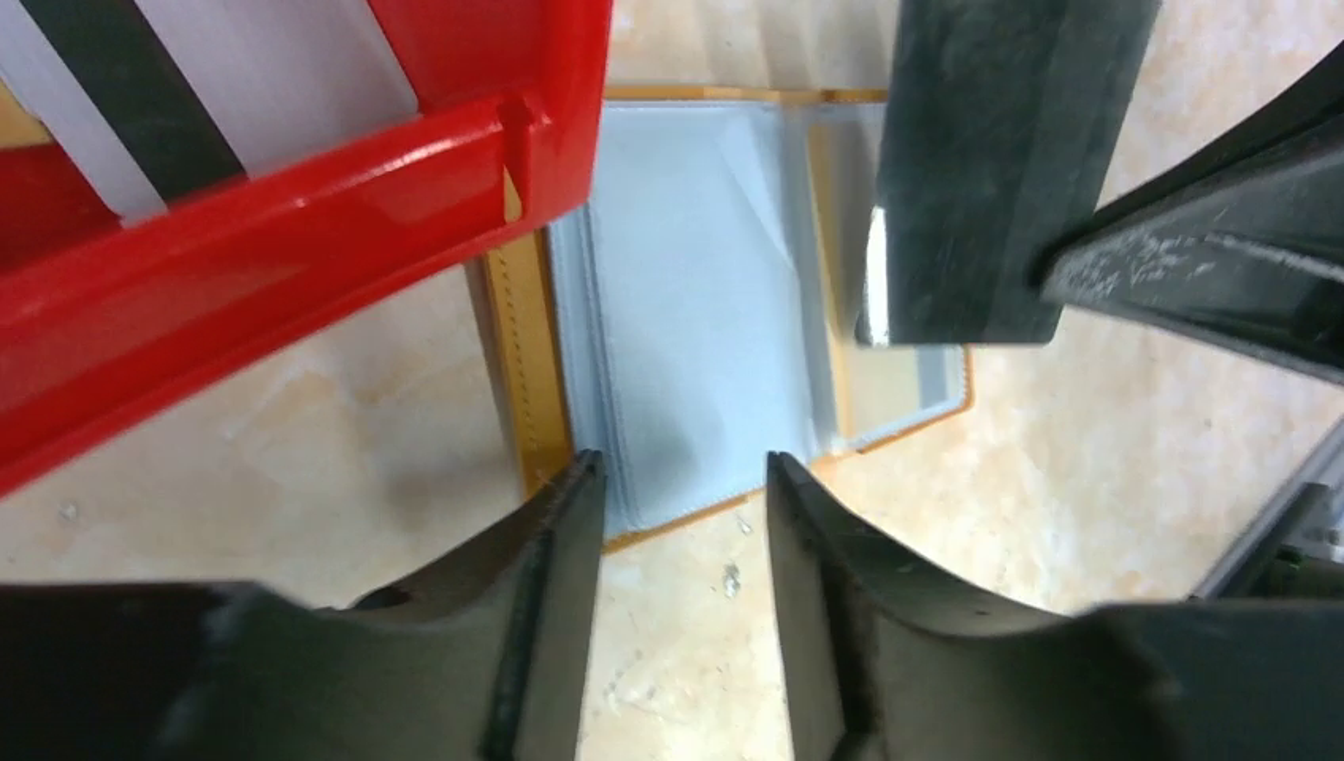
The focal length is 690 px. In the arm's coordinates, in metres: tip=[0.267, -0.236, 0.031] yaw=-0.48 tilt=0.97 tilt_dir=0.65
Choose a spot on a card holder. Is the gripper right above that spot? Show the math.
Card holder: at (682, 365)
Spot straight below the gripper: (658, 463)
Error right in the picture ≈ 0.006 m
Error up in the picture ≈ 0.022 m
Picture right, in the arm's axes = (cos(yaw), sin(yaw)) = (cos(-0.48), sin(-0.48)) = (0.887, -0.462)
Picture up, in the arm's axes = (-sin(yaw), cos(yaw)) = (0.462, 0.887)
Move = error right · picture right + error up · picture up = 0.006 · (0.887, -0.462) + 0.022 · (0.462, 0.887) = (0.015, 0.017) m
Target = tip + move = (0.267, -0.236) + (0.015, 0.017) = (0.282, -0.219) m
Distance to move = √(0.015² + 0.017²) = 0.023 m
Lined up (within 0.02 m)? 0.023 ≥ 0.02, so no
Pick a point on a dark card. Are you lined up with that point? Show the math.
Dark card: at (989, 159)
Spot straight below the gripper: (658, 463)
Error right in the picture ≈ 0.065 m
Error up in the picture ≈ 0.070 m
Picture right, in the arm's axes = (cos(yaw), sin(yaw)) = (cos(-0.48), sin(-0.48)) = (0.887, -0.462)
Picture up, in the arm's axes = (-sin(yaw), cos(yaw)) = (0.462, 0.887)
Move = error right · picture right + error up · picture up = 0.065 · (0.887, -0.462) + 0.070 · (0.462, 0.887) = (0.090, 0.032) m
Target = tip + move = (0.267, -0.236) + (0.090, 0.032) = (0.357, -0.204) m
Distance to move = √(0.090² + 0.032²) = 0.096 m
Lined up (within 0.02 m)? 0.096 ≥ 0.02, so no
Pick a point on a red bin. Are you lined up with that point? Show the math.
Red bin: at (287, 270)
Spot straight below the gripper: (658, 463)
Error right in the picture ≈ -0.075 m
Error up in the picture ≈ 0.035 m
Picture right, in the arm's axes = (cos(yaw), sin(yaw)) = (cos(-0.48), sin(-0.48)) = (0.887, -0.462)
Picture up, in the arm's axes = (-sin(yaw), cos(yaw)) = (0.462, 0.887)
Move = error right · picture right + error up · picture up = -0.075 · (0.887, -0.462) + 0.035 · (0.462, 0.887) = (-0.050, 0.066) m
Target = tip + move = (0.267, -0.236) + (-0.050, 0.066) = (0.217, -0.170) m
Distance to move = √((-0.050)² + 0.066²) = 0.083 m
Lined up (within 0.02 m)? 0.083 ≥ 0.02, so no
